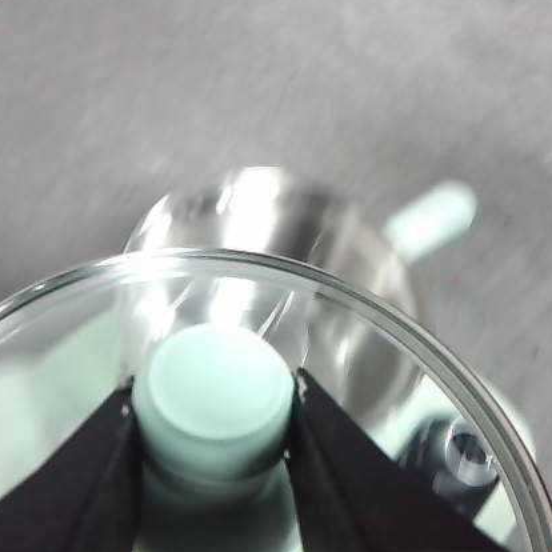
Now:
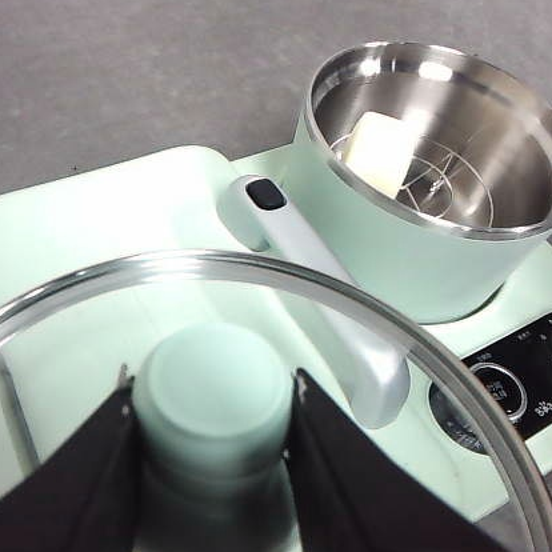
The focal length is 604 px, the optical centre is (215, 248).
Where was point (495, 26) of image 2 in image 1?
[305, 31]
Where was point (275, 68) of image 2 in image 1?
[85, 156]
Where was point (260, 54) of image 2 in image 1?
[64, 140]
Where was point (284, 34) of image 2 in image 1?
[86, 104]
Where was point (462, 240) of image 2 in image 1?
hidden
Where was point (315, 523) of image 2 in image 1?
on the gripper
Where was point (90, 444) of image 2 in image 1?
on the gripper
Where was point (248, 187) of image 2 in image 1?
hidden
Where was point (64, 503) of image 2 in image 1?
on the gripper
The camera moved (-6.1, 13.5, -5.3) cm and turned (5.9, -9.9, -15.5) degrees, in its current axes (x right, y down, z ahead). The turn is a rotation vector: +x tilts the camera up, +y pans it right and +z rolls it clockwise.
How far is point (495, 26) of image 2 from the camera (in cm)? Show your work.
In image 1: (305, 31)
Lens distortion: small
Corrected for the turn = (305, 31) rotated by (-5.9, 9.9, 15.5) degrees = (459, 136)
Parallax in y = 136 - 26 = 110 px
Pixels from centre = 136 - 248 = -112 px
Depth = (focal length * move down - pixels from centre * move ahead) / parallax = (604 * 13.5 - (-112) * (-5.3)) / 110 = (8154 - 593.6) / 110 = 7560.4 / 110 = 68.7 cm
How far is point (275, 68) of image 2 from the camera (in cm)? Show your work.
In image 1: (85, 156)
Lens distortion: small
Corrected for the turn = (85, 156) rotated by (-5.9, 9.9, 15.5) degrees = (211, 203)
Parallax in y = 203 - 68 = 135 px
Pixels from centre = 203 - 248 = -45 px
Depth = (focal length * move down - pixels from centre * move ahead) / parallax = (604 * 13.5 - (-45) * (-5.3)) / 135 = (8154 - 238.5) / 135 = 7915.5 / 135 = 58.6 cm
